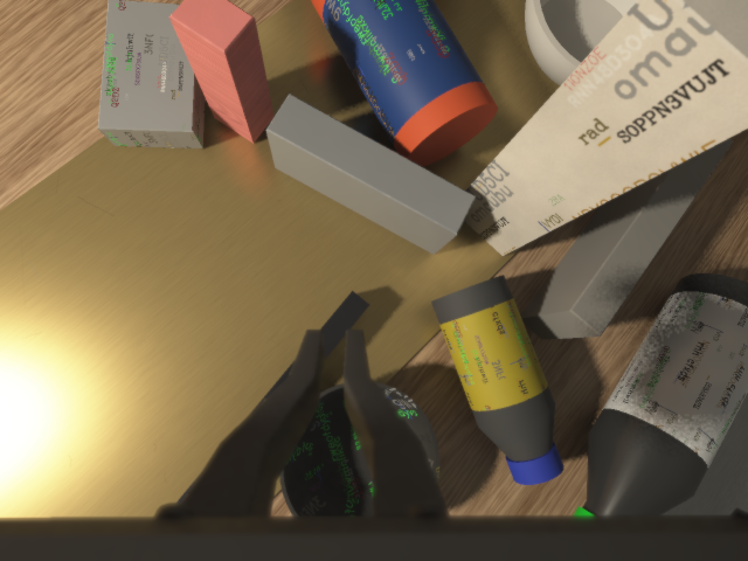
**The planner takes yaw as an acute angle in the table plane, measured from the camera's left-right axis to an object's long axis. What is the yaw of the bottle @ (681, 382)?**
53 degrees.

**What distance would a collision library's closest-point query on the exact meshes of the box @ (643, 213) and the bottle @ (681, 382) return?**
44 mm.

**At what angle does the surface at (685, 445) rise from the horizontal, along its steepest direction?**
7 degrees.

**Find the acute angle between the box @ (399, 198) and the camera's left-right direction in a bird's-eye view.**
28 degrees.

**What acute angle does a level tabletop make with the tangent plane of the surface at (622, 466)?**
54 degrees.

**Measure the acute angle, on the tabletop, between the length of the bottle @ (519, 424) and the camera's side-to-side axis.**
70 degrees.

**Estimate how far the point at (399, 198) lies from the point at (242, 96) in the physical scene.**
104 mm.

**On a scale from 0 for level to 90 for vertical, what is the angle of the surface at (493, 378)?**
31 degrees.

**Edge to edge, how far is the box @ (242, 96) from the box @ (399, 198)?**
19 mm.

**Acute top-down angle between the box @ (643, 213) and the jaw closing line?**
50 degrees.

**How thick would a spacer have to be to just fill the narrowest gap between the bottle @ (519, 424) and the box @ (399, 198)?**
30 mm.

